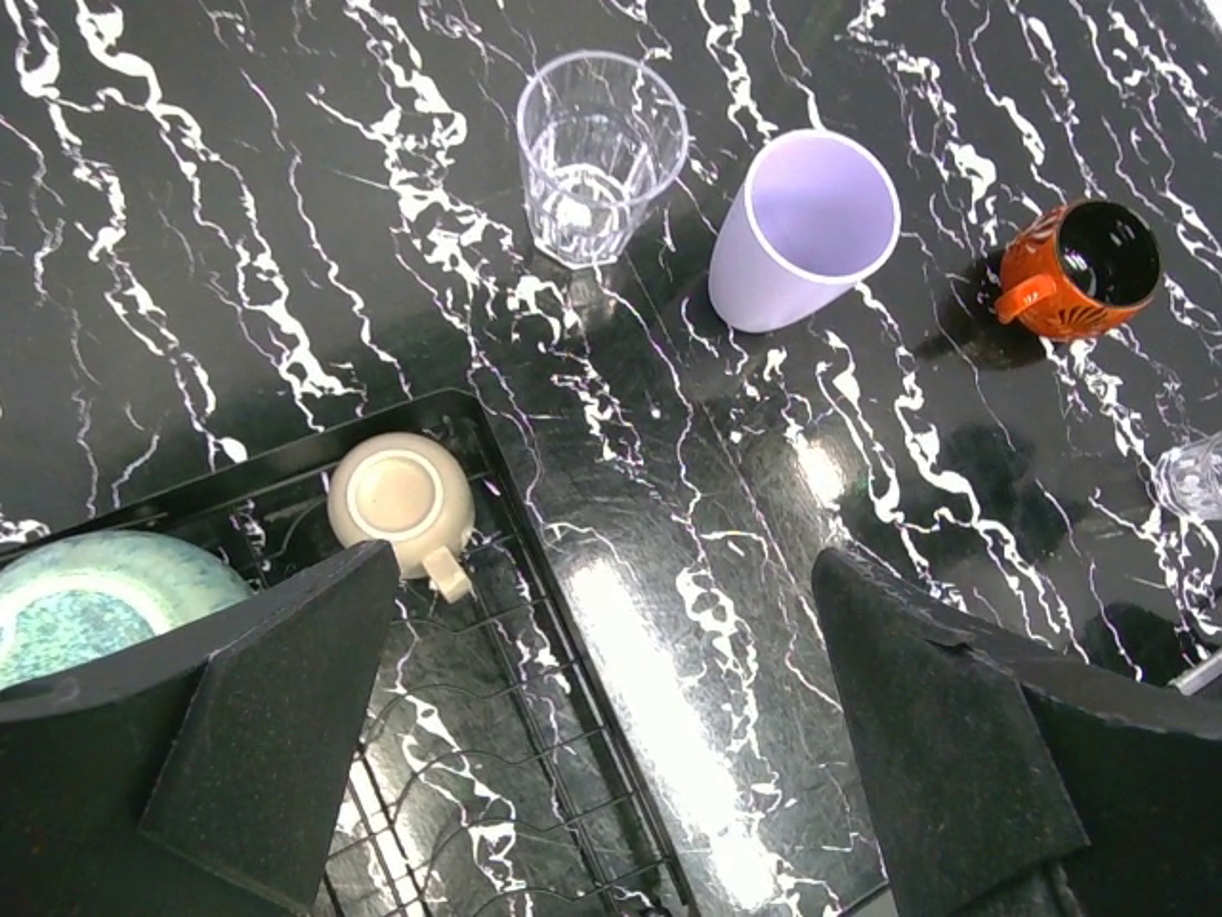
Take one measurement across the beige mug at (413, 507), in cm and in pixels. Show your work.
Real size ≈ 6.5 cm
Endpoints: (336, 467), (469, 536)
Size in the image = √((469 − 336)² + (536 − 467)²) = 150 px
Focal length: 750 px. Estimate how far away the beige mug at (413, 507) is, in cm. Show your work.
Depth = focal length × real size ÷ size in the image = 750 × 6.5 ÷ 150 = 32.5 cm
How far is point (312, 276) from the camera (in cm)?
41.1
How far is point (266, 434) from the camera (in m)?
0.392
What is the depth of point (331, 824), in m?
0.116
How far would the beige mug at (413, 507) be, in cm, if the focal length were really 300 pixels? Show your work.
Depth = focal length × real size ÷ size in the image = 300 × 6.5 ÷ 150 = 13.0 cm
